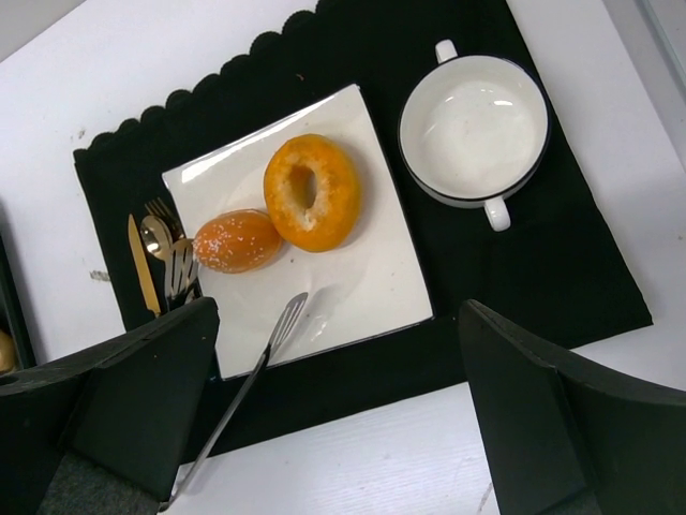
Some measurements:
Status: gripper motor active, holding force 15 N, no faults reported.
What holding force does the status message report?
The reported holding force is 15 N.
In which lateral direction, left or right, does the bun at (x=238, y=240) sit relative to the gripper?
left
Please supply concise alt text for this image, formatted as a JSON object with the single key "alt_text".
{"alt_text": "Overhead view of a square white plate with two bread-like items, a two-handled white bowl and cutlery on a dark mat, with gripper fingers in the foreground."}
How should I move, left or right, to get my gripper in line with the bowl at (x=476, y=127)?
right
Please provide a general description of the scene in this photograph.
The photograph shows a table setting viewed from above, arranged on a dark mat over a white surface. A square white plate holds two bread-like items, with a white two-handled bowl to its right and several utensils to its left. Dark gripper fingers extend into the view from the lower left and lower right.
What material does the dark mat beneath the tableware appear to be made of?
Fabric, possibly felt.
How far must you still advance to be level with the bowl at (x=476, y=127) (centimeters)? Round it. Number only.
21
